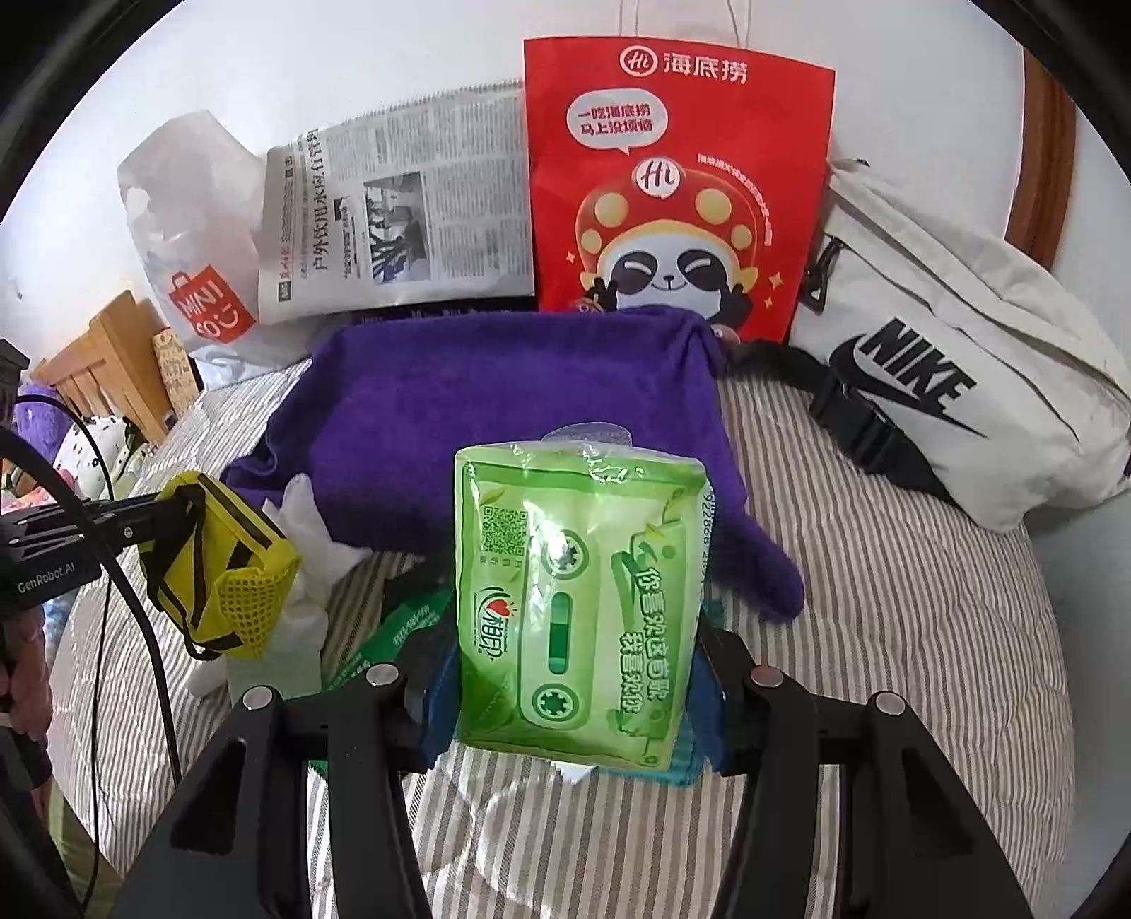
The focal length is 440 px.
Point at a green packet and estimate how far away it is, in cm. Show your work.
Pixel: (579, 543)
Endpoints: (457, 587), (697, 615)
Apparent span = sqrt((697 - 457)**2 + (615 - 587)**2) = 242 px
Actual span ~ 5.1 cm
Distance from the camera = focal length * actual span / apparent span = 440 * 5.1 / 242 = 9.3 cm
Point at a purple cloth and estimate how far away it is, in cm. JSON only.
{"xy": [382, 410], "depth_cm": 32.4}
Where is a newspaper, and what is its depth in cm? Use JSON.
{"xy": [406, 202], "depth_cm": 30.1}
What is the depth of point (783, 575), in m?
0.205
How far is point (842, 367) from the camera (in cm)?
29.2
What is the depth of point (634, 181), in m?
0.271
